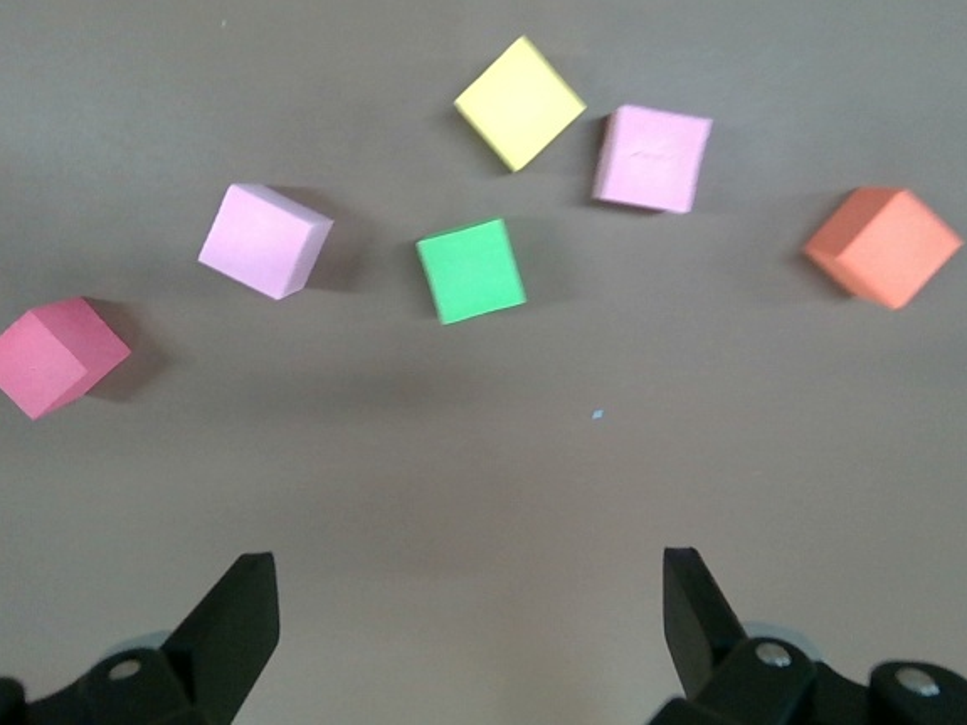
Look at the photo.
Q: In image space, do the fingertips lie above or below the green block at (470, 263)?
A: below
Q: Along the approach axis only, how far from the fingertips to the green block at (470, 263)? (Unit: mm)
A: 295 mm
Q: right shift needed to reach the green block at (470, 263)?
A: no
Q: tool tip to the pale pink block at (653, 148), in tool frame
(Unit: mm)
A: 106 mm to the right, 144 mm up and 286 mm forward
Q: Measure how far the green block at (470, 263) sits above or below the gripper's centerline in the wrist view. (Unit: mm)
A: 68 mm up
